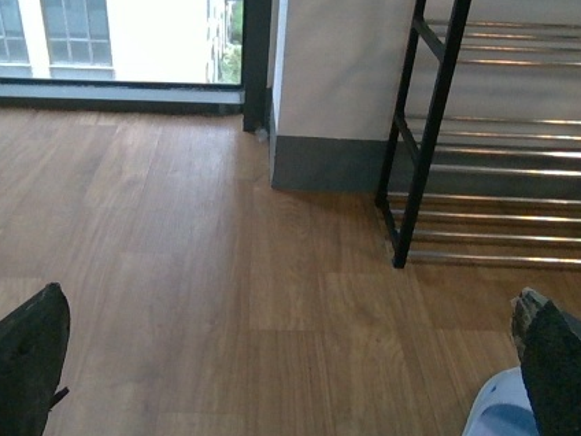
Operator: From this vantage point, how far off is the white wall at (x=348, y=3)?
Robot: 84.3 cm
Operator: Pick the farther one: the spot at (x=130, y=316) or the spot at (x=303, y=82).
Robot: The spot at (x=303, y=82)
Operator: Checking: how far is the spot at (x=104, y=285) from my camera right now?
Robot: 81.9 cm
